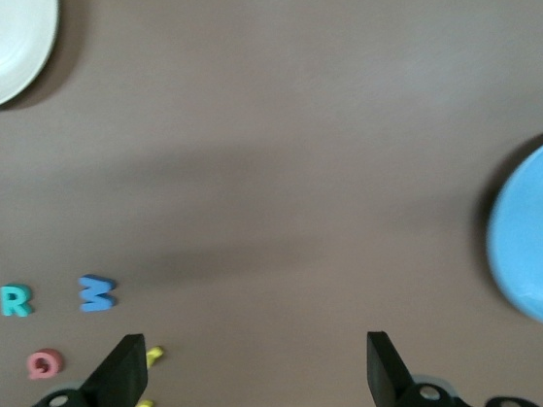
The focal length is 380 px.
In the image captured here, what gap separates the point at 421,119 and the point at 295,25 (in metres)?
0.143

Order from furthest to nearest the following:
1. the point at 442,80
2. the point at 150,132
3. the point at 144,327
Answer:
the point at 144,327 > the point at 150,132 > the point at 442,80

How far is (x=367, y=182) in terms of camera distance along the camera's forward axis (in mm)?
358

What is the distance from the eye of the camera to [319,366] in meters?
0.402

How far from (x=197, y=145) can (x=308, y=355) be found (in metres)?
0.247

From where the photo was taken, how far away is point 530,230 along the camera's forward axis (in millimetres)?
351

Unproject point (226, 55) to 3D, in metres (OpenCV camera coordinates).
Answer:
(-0.041, -0.135, 0.344)

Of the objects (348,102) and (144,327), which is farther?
(144,327)

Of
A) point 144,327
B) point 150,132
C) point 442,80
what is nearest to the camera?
point 442,80

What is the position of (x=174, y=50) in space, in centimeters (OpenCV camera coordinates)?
(-8.9, -14.0, 34.6)

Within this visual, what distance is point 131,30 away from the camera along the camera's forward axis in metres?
0.345

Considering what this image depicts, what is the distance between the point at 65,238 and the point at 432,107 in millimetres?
384

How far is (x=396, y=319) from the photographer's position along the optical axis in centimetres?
38.5

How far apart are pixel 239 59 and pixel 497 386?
42.8 centimetres

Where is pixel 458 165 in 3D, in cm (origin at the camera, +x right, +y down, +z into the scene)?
(17.7, -3.6, 34.9)

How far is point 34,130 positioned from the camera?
0.368 m

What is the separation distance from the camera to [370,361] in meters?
0.143

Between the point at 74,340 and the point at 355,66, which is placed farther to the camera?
the point at 74,340

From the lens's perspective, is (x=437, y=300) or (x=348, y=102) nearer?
(x=348, y=102)

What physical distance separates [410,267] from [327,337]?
0.371 ft

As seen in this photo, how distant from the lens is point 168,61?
1.141 feet

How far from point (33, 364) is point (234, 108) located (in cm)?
35.2

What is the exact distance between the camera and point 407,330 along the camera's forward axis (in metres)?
0.387
